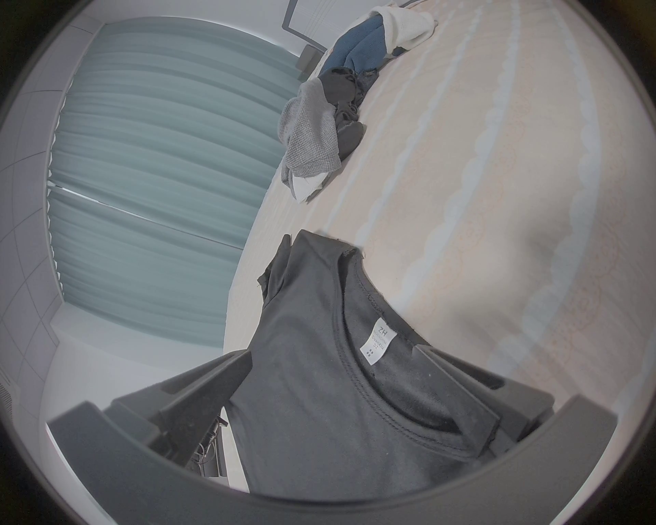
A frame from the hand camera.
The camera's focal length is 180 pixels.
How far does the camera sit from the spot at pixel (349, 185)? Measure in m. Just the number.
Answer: 0.22
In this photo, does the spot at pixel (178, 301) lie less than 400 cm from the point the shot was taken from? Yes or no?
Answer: Yes
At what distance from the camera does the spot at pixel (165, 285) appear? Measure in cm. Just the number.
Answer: 143
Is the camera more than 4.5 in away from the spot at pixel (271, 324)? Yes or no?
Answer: Yes
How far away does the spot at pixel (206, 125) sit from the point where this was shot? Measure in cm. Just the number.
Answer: 93
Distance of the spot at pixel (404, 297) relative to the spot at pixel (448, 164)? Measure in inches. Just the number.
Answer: 4
